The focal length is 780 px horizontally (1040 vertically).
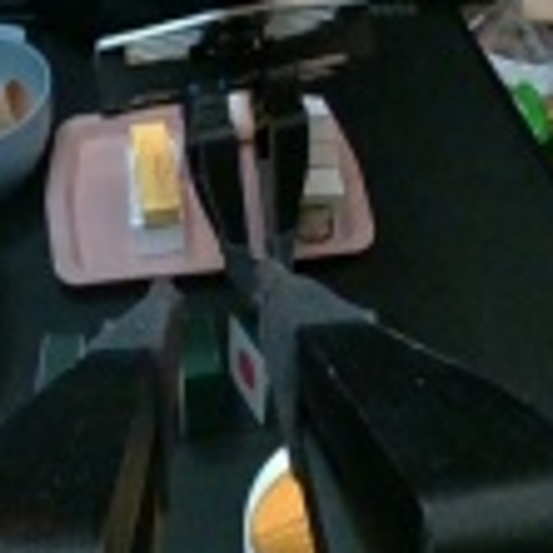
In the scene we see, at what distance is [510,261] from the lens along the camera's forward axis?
1.741 feet

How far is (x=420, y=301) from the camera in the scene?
1.650ft

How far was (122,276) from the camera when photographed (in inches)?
18.90

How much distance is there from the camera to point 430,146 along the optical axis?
0.597 meters

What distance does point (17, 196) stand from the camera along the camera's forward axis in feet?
1.719

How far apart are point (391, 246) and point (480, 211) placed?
0.242ft

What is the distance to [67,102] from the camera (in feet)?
1.942

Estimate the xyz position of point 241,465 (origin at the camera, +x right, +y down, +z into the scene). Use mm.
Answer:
(-19, 74, 418)

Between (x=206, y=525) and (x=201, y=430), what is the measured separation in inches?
1.62

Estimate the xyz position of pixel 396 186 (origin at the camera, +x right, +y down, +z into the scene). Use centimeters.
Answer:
(8.5, -4.9, 56.6)

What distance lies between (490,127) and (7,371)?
1.272 ft

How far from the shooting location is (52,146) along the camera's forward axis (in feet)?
1.800

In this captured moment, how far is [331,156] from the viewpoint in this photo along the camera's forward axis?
55.1cm

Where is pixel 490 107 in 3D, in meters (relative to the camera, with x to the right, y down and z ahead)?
(0.170, -0.102, 0.633)

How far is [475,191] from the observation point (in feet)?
1.866
